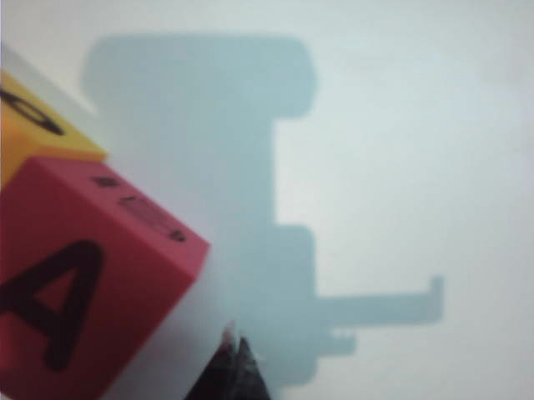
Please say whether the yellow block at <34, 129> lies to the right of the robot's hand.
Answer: no
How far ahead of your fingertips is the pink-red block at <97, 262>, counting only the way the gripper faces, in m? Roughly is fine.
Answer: Approximately 0.01 meters.
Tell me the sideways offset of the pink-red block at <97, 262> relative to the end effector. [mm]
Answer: 34 millimeters left or so.
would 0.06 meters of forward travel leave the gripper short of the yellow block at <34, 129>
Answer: no
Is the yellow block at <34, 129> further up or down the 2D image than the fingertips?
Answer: The yellow block at <34, 129> is further up in the 2D image.
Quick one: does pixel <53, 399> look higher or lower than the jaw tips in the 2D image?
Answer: Pixel <53, 399> is lower in the 2D image.
